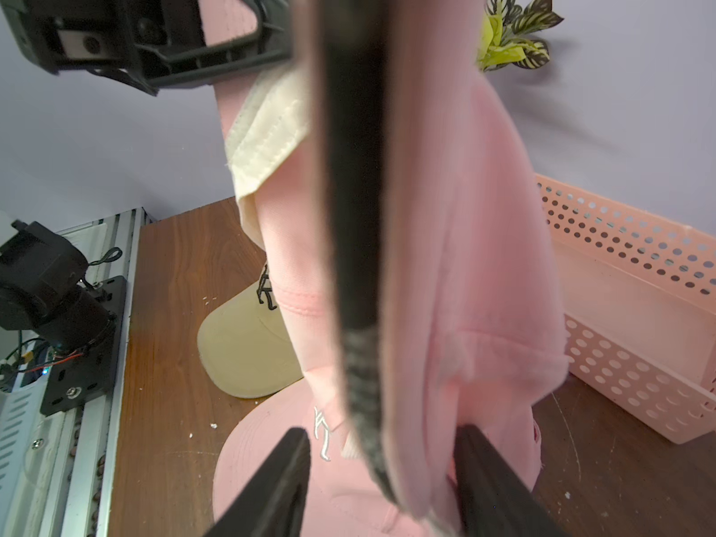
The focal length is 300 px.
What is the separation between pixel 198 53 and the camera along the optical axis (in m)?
0.124

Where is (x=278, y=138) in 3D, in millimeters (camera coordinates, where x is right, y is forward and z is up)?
(-32, 125, 50)

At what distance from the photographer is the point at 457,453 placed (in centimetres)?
7.9

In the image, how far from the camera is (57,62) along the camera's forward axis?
11.9 cm

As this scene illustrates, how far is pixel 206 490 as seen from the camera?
11.55 inches

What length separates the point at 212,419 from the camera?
338 mm

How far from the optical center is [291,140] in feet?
0.401

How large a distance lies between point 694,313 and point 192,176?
83.4 centimetres

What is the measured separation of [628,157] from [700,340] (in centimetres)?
24.9

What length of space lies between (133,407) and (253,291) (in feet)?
0.611

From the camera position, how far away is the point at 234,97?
128mm

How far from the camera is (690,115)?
13.84 inches

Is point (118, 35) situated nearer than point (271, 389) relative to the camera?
Yes

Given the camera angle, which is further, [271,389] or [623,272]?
[623,272]

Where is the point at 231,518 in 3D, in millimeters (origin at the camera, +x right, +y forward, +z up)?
(-26, 62, -48)

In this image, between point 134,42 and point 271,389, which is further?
point 271,389

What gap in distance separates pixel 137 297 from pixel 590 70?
75.3 cm
